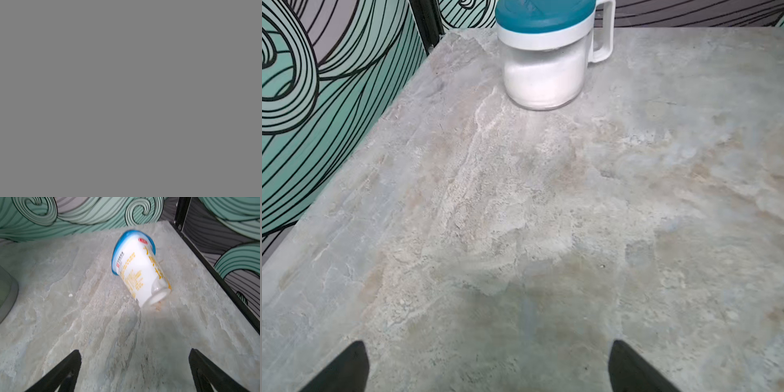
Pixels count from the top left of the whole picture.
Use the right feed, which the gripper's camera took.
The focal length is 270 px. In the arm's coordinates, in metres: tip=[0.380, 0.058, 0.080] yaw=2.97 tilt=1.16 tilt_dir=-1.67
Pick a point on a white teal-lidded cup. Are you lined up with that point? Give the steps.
White teal-lidded cup: pixel (546, 42)
Where the gripper would land if lowered vertically: (508, 382)
Offset right in the image ≈ 0.052 m
Offset up in the image ≈ 0.210 m
Image right, in the arm's axes = (cos(yaw), sin(yaw)) = (cos(2.97), sin(2.97)) = (-0.985, 0.171)
Image up, in the arm's axes = (-sin(yaw), cos(yaw)) = (-0.171, -0.985)
Move = offset right * image right + offset up * image up = 0.052 * (-0.985, 0.171) + 0.210 * (-0.171, -0.985) = (-0.087, -0.198) m
New position = tip + move = (0.380, 0.058) + (-0.087, -0.198) = (0.293, -0.140) m
Length of the move = sqrt((-0.087)^2 + (-0.198)^2) = 0.216 m
Lined up (within 0.02 m)? 0.216 >= 0.02, so no
